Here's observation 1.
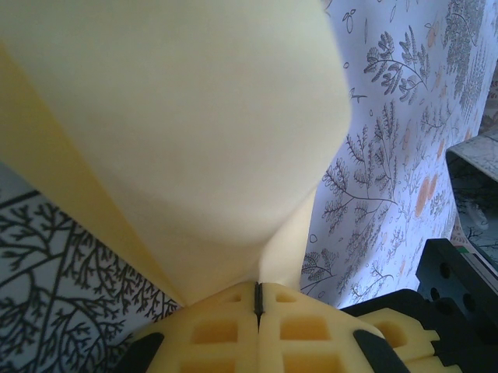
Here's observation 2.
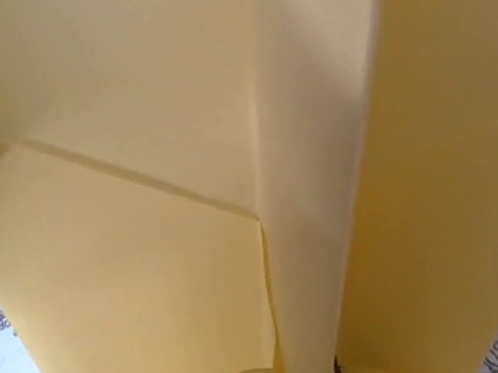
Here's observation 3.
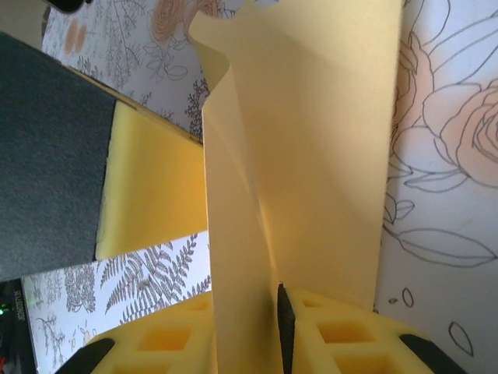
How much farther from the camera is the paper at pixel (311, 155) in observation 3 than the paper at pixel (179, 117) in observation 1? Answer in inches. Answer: 1.4
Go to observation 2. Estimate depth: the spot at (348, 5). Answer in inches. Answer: 3.4
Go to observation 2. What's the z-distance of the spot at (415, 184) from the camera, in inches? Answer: 3.6
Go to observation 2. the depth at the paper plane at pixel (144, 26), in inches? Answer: 3.6
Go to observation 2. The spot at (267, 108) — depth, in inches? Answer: 3.6
